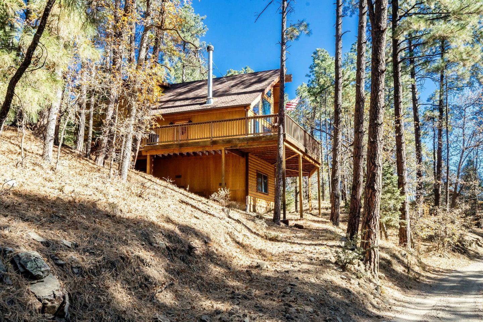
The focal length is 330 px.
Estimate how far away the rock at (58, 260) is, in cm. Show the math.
Edges: (49, 255), (64, 265)
Physical size ≈ 21.3 cm
Apparent size = √((64 - 49)² + (265 - 255)²) = 18 px
Depth = focal length × physical size / apparent size = 330 × 21.3 / 18 = 390.5 cm
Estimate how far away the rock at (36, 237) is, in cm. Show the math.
Edges: (28, 232), (44, 241)
Physical size ≈ 23.1 cm
Apparent size = √((44 - 28)² + (241 - 232)²) = 18 px
Depth = focal length × physical size / apparent size = 330 × 23.1 / 18 = 423.5 cm
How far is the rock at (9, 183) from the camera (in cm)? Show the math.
Edges: (1, 187), (17, 183)
Physical size ≈ 28.0 cm
Apparent size = √((17 - 1)² + (187 - 183)²) = 16 px
Depth = focal length × physical size / apparent size = 330 × 28.0 / 16 = 577.5 cm
